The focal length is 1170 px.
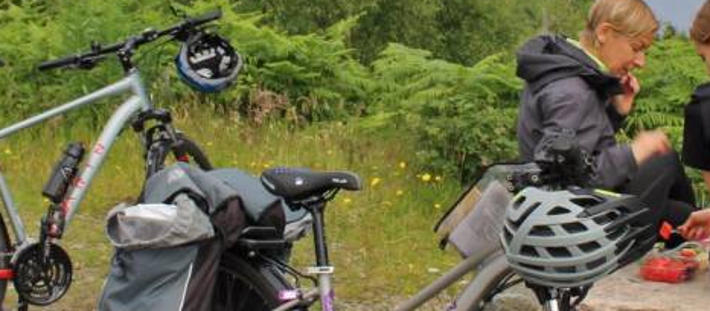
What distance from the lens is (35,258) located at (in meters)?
4.88

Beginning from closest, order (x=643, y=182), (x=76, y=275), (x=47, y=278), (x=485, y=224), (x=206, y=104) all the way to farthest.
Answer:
1. (x=485, y=224)
2. (x=643, y=182)
3. (x=47, y=278)
4. (x=76, y=275)
5. (x=206, y=104)

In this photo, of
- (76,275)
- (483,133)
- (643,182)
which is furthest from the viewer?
(483,133)

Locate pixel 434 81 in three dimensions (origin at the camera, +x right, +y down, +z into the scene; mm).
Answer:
(585, -538, 8458)

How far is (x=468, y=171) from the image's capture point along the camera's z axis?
25.7ft

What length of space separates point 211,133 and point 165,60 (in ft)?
3.01

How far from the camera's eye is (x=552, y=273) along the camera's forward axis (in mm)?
2635

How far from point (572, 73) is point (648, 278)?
3.46ft

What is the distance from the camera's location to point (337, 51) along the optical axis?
34.2 feet

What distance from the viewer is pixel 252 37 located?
33.2ft

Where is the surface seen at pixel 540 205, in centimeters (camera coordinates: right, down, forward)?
(42, 11, 265)

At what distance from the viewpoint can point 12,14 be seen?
439 inches

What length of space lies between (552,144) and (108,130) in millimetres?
2539

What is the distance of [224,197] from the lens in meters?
3.50

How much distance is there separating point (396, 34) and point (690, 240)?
30802 mm

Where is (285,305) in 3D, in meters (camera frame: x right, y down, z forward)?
(-0.20, 0.45, 3.58)

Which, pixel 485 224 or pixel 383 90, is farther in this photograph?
pixel 383 90

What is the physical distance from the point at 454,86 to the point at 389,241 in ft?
5.34

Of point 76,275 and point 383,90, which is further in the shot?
point 383,90

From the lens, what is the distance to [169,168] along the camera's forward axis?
3.65 m

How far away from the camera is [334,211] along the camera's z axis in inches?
295

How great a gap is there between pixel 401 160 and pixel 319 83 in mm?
2173

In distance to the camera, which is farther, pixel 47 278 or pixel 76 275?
pixel 76 275
